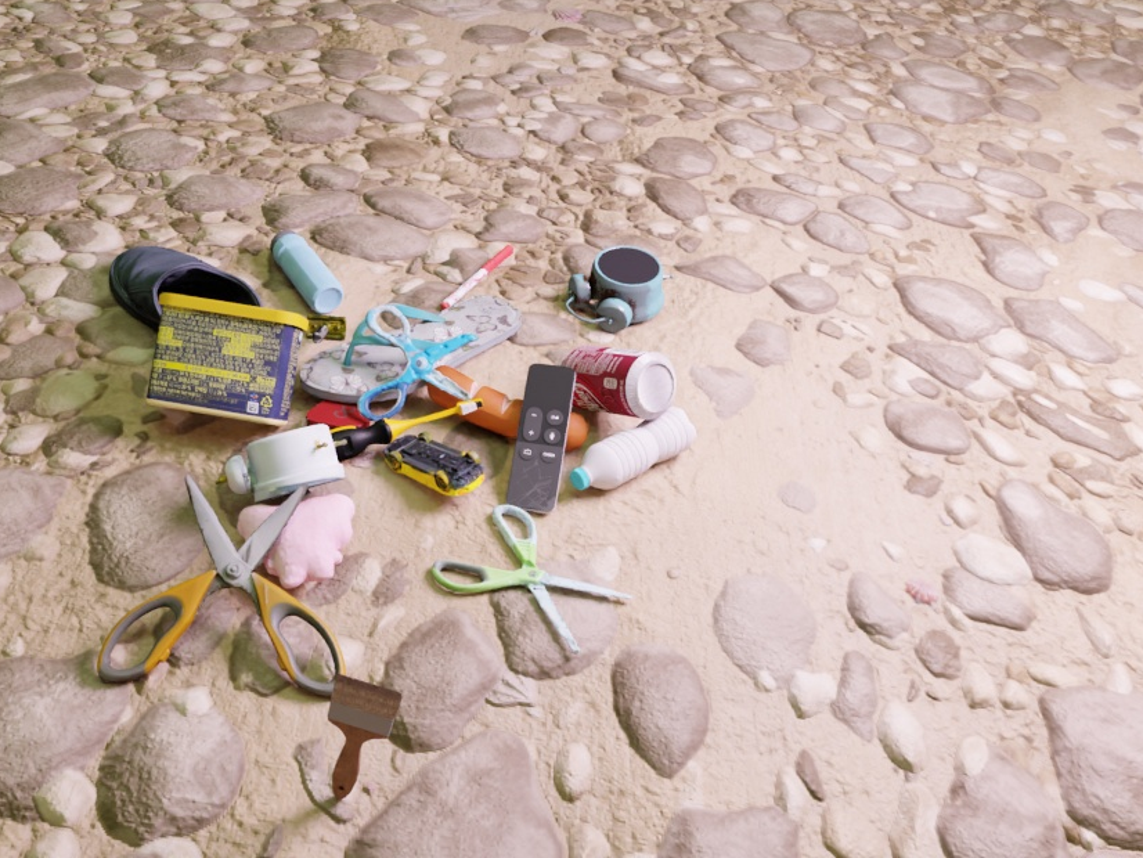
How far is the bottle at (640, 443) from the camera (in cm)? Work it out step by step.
Opposite edges: (571, 482), (692, 422)
Real size across the line of sight ≈ 12.5 cm
Apparent size = √((692 - 571)² + (482 - 422)²) = 135 px
Focal length ≈ 1270 px
Depth = focal length · real size / apparent size = 1270 · 12.5 / 135 = 117.6 cm
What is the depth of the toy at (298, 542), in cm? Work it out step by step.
Opposite edges: (237, 528), (353, 528)
Real size across the line of sight ≈ 9.8 cm
Apparent size = 353 - 237 = 116 px
Depth = focal length · real size / apparent size = 1270 · 9.8 / 116 = 107.3 cm
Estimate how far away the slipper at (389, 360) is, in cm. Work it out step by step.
Opposite edges: (298, 385), (515, 307)
Real size across the line of sight ≈ 23.3 cm
Apparent size = √((515 - 298)² + (385 - 307)²) = 231 px
Depth = focal length · real size / apparent size = 1270 · 23.3 / 231 = 128.1 cm
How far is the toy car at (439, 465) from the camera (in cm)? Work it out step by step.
Opposite edges: (386, 446), (482, 483)
Real size across the line of sight ≈ 9.5 cm
Apparent size = √((482 - 386)² + (483 - 446)²) = 103 px
Depth = focal length · real size / apparent size = 1270 · 9.5 / 103 = 117.1 cm
